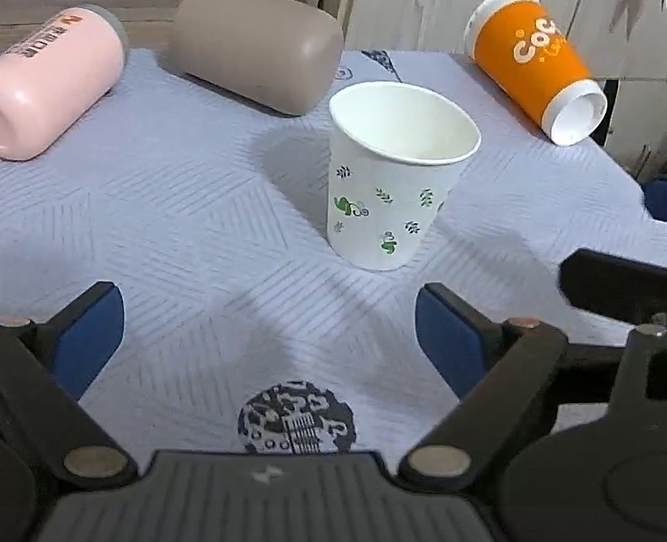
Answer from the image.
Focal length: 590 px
How much distance separates the camera from the grey cloth at [113, 221]? No need to be exact. Don't use digits. Thirty centimetres
If I'm looking through this camera, how far away is point [583, 148]? No need to be exact. Don't use digits. Forty-seven centimetres
Find the distance between point [191, 509] and the grey cloth at [113, 221]. No need to be exact. Don't use digits. Twenty-six centimetres
